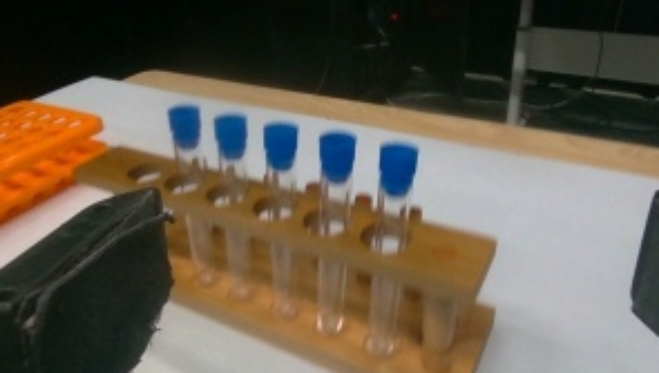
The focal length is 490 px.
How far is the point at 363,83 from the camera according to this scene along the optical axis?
1.91m

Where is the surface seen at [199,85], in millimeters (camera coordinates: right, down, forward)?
(-184, -144, 700)

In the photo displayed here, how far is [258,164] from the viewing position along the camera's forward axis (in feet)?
1.50

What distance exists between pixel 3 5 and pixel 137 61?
442 millimetres

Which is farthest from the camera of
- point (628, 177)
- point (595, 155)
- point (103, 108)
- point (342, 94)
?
point (342, 94)

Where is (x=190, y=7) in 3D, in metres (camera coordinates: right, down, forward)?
(-0.468, -0.608, 1.658)

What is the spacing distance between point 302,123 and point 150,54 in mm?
1307

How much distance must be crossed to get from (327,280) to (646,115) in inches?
80.34

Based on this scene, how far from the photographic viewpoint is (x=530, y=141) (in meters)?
0.49

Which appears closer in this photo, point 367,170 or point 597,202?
point 597,202

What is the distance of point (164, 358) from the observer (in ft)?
0.90

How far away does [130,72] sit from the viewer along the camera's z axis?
157.7 cm

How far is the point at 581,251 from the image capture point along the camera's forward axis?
31.7cm

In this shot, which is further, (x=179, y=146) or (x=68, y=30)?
(x=68, y=30)

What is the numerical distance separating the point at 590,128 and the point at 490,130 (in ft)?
4.95

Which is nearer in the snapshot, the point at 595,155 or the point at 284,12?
the point at 595,155

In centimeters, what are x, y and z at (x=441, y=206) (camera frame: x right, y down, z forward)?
(8.7, 1.6, 37.5)

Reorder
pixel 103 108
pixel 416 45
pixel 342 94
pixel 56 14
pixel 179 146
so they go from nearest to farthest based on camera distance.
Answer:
1. pixel 179 146
2. pixel 103 108
3. pixel 56 14
4. pixel 342 94
5. pixel 416 45

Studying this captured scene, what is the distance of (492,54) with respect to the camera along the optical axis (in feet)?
7.03

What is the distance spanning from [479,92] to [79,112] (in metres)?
1.95

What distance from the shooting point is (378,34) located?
2041 mm

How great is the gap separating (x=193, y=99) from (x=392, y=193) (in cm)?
46.5

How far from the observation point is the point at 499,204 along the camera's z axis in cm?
37.1
